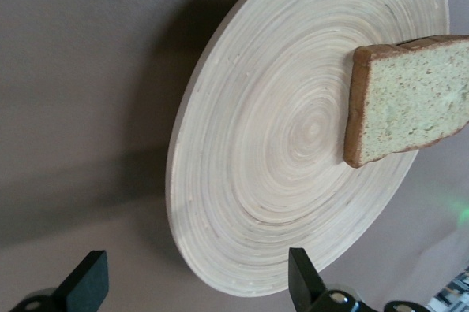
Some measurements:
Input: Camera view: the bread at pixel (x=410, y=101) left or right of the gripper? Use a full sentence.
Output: The side of the gripper that the bread at pixel (x=410, y=101) is on is the right.
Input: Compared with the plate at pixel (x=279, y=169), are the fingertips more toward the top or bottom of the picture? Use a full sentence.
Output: The fingertips are closer to the bottom edge than the plate at pixel (x=279, y=169).
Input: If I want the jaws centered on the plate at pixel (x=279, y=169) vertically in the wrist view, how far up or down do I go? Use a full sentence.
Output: The tool-frame vertical offset from the gripper line to the plate at pixel (x=279, y=169) comes out to 2.7 cm up.
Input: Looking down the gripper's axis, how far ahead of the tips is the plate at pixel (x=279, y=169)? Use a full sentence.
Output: In the gripper's forward direction, the gap from the tips to the plate at pixel (x=279, y=169) measures 10.7 cm.
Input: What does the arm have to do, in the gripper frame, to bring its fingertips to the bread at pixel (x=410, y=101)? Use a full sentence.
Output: Measured from the fingertips in the gripper's frame, the bread at pixel (x=410, y=101) lies 18.3 cm right, 8.7 cm up and 11.9 cm forward.
